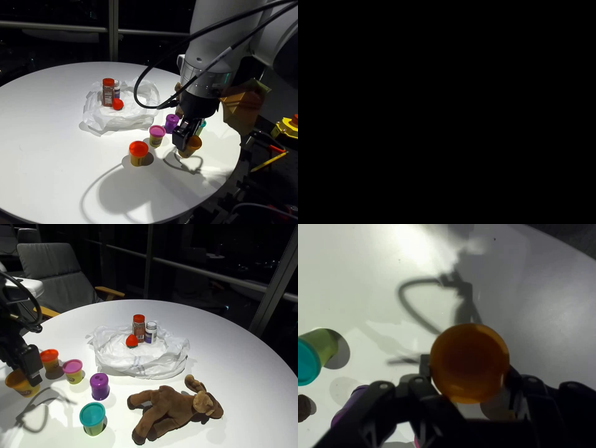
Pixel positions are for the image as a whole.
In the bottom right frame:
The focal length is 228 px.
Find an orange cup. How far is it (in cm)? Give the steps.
Position in the image: (469, 348)
Endpoints: (438, 336), (499, 388)
Size in pixels = sqrt((499 - 438)^2 + (388 - 336)^2) = 80 px
Real size: about 5.1 cm
Distance from the camera = focal length * real size / size in pixels = 228 * 5.1 / 80 = 14.5 cm
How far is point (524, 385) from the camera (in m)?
0.121
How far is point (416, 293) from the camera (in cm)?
23.7
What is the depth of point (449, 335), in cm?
14.6
